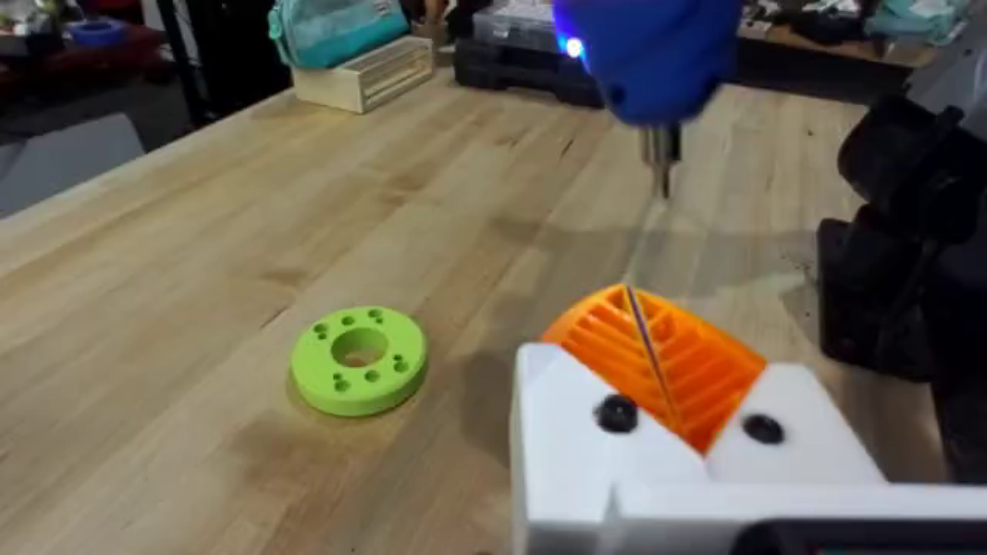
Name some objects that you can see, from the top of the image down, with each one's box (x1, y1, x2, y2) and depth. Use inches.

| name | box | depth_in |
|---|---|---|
| teal pouch | [268, 0, 409, 69] | 27.2 |
| wooden box | [291, 35, 435, 114] | 28.4 |
| green round disc | [291, 307, 426, 416] | 15.2 |

